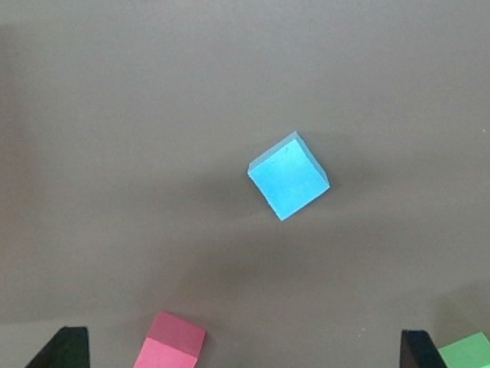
Suppose the red block seen at (169,355) and a cup placed at the exact middle of the image trade positions. Which way does the red block seen at (169,355) travel, right or left?
A) left B) right
B) right
If the robot finishes with the red block seen at (169,355) and moves on to the blue block seen at (286,173), is its sideways motion in the image to the left or right?
A) left B) right
B) right
If the photo were a map with north at the top, would the red block seen at (169,355) be north of the blue block seen at (286,173)?
A) yes B) no
B) no
